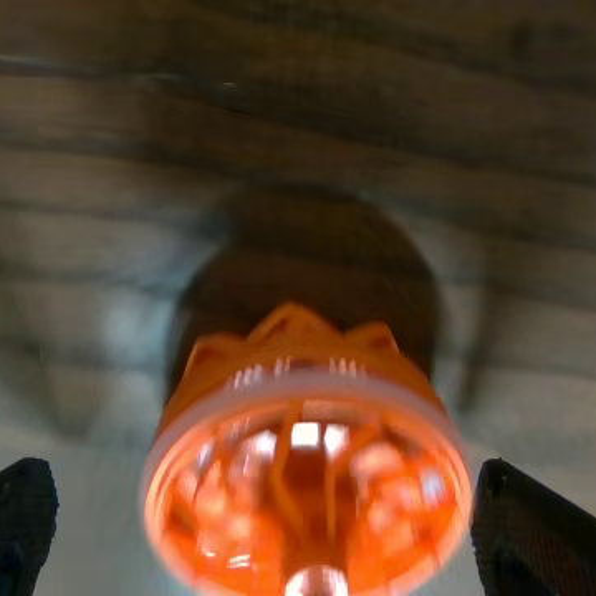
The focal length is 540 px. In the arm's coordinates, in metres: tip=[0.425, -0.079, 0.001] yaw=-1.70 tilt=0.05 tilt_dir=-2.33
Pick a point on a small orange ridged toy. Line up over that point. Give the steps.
Small orange ridged toy: pixel (307, 490)
Spot straight below the gripper: (247, 489)
Gap right in the picture ≈ 0.008 m
Gap up in the picture ≈ 0.016 m
Picture right, in the arm's axes = (cos(yaw), sin(yaw)) = (cos(-1.70), sin(-1.70)) = (-0.129, -0.992)
Picture up, in the arm's axes = (-sin(yaw), cos(yaw)) = (0.992, -0.129)
Move = gap right × picture right + gap up × picture up = 0.008 × (-0.129, -0.992) + 0.016 × (0.992, -0.129) = (0.015, -0.010) m
New position = tip + move = (0.425, -0.079) + (0.015, -0.010) = (0.440, -0.089) m
Length of the move = √(0.015² + (-0.010)²) = 0.018 m
Lined up before the move (within 0.02 m)? 0.018 < 0.02, so yes
